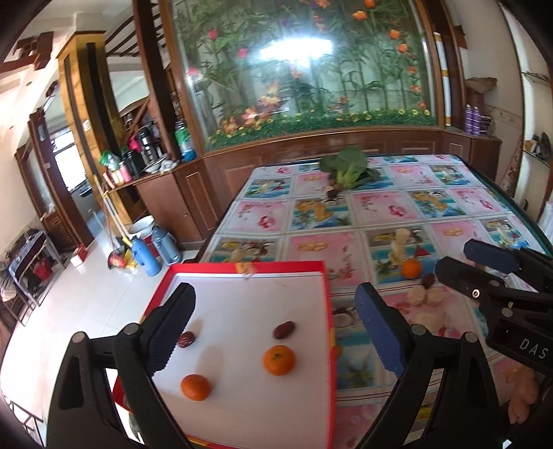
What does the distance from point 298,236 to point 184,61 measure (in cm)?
146.6

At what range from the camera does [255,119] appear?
124.0cm

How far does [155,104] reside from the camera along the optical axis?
1145mm

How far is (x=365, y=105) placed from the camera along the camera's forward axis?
1124mm

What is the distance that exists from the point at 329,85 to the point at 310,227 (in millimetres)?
1156

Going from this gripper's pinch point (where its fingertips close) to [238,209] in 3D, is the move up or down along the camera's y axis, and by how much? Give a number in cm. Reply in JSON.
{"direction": "up", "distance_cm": 7.8}

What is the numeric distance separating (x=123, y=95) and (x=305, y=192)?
5755mm

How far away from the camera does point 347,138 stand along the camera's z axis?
1186 mm

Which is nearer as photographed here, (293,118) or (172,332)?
(172,332)

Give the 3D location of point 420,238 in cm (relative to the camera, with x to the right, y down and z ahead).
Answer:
(25.9, 1.9, 31.1)

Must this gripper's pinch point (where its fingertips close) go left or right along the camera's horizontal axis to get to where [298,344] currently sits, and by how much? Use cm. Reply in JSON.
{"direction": "right", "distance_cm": 2.8}

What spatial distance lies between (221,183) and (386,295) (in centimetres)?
139.8

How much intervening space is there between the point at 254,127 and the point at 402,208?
1.140 m

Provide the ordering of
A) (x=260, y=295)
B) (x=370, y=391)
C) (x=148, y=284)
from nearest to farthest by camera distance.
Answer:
(x=370, y=391) → (x=260, y=295) → (x=148, y=284)

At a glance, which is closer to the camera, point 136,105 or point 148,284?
point 148,284

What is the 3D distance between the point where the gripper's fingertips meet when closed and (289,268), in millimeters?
179

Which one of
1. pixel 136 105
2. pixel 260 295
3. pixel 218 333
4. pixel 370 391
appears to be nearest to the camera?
pixel 370 391

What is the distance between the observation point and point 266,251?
1.237 ft

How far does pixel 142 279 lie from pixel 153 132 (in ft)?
4.027

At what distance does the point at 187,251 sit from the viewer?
5.488 feet

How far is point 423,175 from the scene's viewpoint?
1.601 feet

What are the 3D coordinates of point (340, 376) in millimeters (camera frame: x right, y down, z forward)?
(71, 159, 178)

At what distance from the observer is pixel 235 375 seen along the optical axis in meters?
0.193

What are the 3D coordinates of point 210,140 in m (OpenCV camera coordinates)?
(-0.444, -0.614, 1.355)

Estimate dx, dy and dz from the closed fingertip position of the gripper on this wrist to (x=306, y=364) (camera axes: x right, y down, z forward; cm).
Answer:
(3.5, 11.4, 6.5)

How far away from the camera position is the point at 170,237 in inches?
59.58

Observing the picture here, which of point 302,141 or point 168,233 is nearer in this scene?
point 302,141
